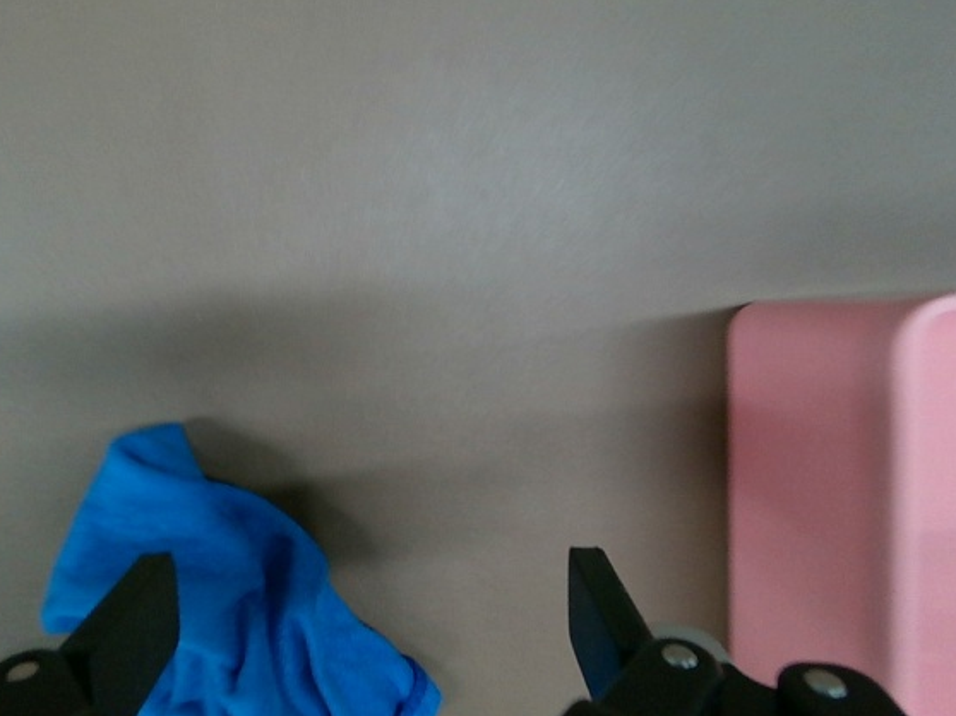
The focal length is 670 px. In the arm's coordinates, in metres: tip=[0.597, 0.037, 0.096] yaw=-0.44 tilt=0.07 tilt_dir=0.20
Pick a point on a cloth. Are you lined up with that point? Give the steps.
Cloth: at (273, 653)
Where the gripper would land: (374, 457)
Offset right in the image ≈ -0.036 m
Offset up in the image ≈ -0.060 m
Image right, in the arm's axes = (cos(yaw), sin(yaw)) = (cos(-0.44), sin(-0.44)) = (0.905, -0.426)
Image up, in the arm's axes = (-sin(yaw), cos(yaw)) = (0.426, 0.905)
Move = offset right * image right + offset up * image up = -0.036 * (0.905, -0.426) + (-0.060) * (0.426, 0.905) = (-0.058, -0.039) m
Goal = tip + move = (0.597, 0.037) + (-0.058, -0.039) = (0.539, -0.002) m
Length of the move = sqrt((-0.058)^2 + (-0.039)^2) = 0.070 m
Lined up (within 0.02 m)? 0.070 >= 0.02, so no
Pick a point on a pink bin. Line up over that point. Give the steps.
Pink bin: at (845, 387)
Where the gripper would land: (374, 457)
Offset right in the image ≈ 0.136 m
Offset up in the image ≈ 0.037 m
Image right, in the arm's axes = (cos(yaw), sin(yaw)) = (cos(-0.44), sin(-0.44)) = (0.905, -0.426)
Image up, in the arm's axes = (-sin(yaw), cos(yaw)) = (0.426, 0.905)
Move = offset right * image right + offset up * image up = 0.136 * (0.905, -0.426) + 0.037 * (0.426, 0.905) = (0.139, -0.024) m
Goal = tip + move = (0.597, 0.037) + (0.139, -0.024) = (0.736, 0.013) m
Length of the move = sqrt(0.139^2 + (-0.024)^2) = 0.141 m
Already lined up (within 0.02 m)? 0.141 >= 0.02, so no
